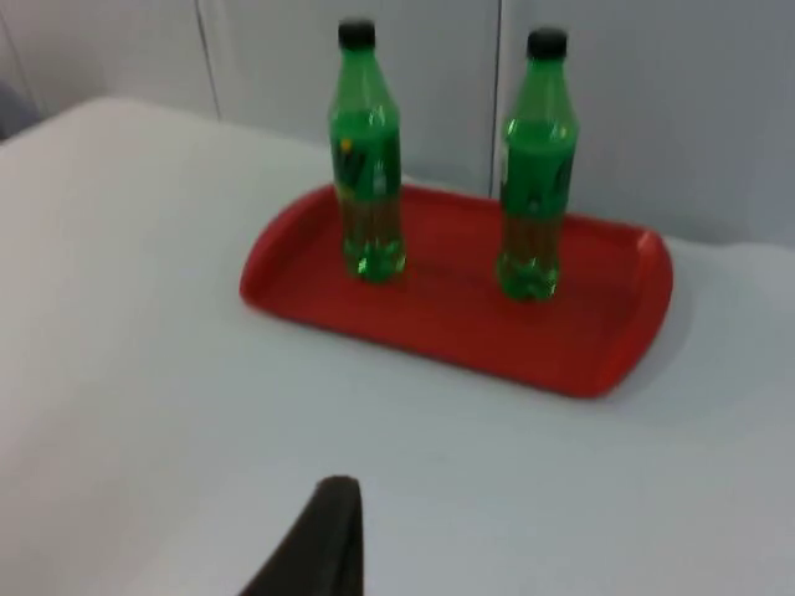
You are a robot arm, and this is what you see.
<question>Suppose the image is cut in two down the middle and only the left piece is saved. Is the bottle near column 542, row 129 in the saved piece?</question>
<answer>No.</answer>
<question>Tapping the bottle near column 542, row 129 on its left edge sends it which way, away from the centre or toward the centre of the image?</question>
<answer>Away from the centre.</answer>
